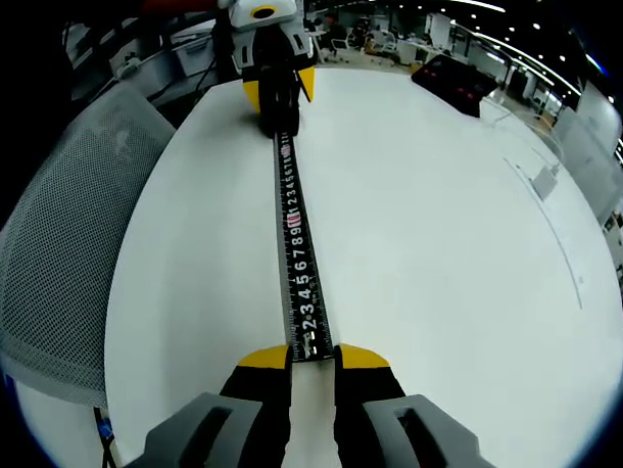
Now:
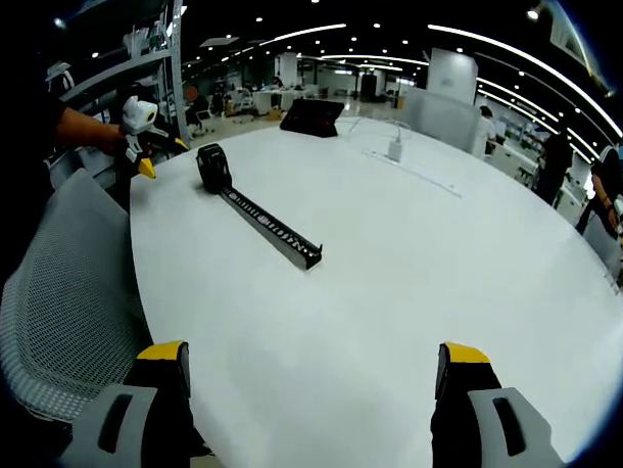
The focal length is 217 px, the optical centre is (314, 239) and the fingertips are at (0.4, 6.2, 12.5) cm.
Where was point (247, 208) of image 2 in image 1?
[288, 179]
